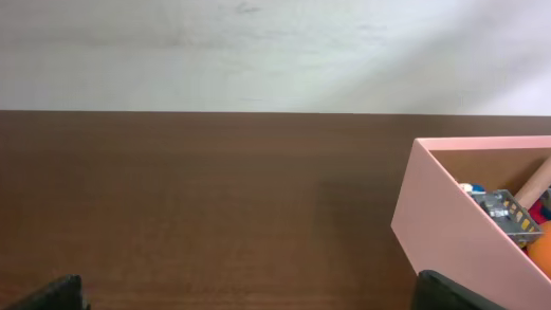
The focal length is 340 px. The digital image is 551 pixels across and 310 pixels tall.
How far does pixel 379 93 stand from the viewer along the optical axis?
2.007 ft

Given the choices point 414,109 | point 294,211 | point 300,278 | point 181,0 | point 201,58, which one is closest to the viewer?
point 300,278

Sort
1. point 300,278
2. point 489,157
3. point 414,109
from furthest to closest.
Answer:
point 414,109, point 489,157, point 300,278

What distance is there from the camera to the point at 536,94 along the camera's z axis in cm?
61.4

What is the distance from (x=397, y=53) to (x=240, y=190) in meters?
0.356

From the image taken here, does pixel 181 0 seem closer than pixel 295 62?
Yes

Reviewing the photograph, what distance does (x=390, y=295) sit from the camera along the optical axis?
289 millimetres

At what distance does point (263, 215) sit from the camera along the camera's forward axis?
1.230 feet

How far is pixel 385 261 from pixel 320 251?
0.196ft

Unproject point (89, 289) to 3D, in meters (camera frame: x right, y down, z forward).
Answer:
(-0.160, 0.115, 0.279)

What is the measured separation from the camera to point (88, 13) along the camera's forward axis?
53.8 cm

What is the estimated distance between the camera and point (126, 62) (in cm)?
57.7

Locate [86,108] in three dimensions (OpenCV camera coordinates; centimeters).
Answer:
(-35.1, -8.7, 61.7)

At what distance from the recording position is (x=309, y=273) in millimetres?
305

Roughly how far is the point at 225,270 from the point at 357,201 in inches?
6.99

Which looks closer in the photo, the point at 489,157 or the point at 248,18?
the point at 489,157

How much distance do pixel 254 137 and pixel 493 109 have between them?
42.7cm

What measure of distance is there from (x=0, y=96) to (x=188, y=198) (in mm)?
484

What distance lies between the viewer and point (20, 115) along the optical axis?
59.9 cm

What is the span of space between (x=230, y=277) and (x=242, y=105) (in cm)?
37.7

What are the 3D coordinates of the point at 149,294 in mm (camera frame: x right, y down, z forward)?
(-106, 118, 278)

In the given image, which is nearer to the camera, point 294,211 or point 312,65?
point 294,211

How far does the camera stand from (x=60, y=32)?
1.808 ft
